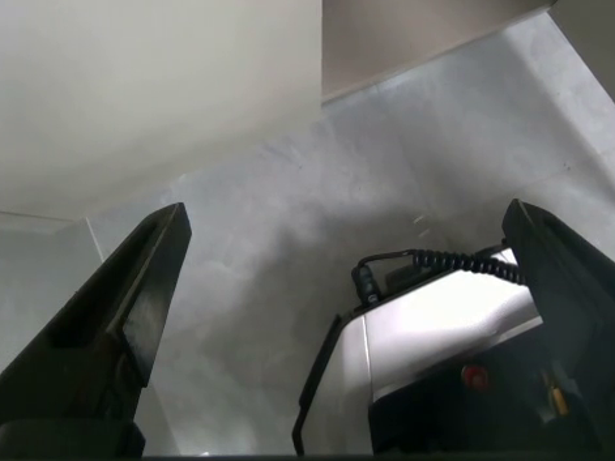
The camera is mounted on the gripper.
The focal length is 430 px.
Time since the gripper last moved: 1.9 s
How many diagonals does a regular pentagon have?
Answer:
A regular pentagon has five diagonals.
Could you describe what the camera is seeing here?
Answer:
The camera looks down at a grey tiled floor, with dark gripper fingers reaching in from the left and right edges. At the lower right is a white and black device with a coiled cord and a red round part on it. Plain pale surfaces fill the top of the view.
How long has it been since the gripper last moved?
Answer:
The gripper last moved 1.9 s ago.
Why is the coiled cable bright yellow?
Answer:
It isn't yellow; the coiled cable is black.
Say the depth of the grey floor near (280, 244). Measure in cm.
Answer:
70.6 cm.
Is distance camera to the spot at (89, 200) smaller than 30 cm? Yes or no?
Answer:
No.
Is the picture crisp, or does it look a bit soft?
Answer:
A bit soft and hazy
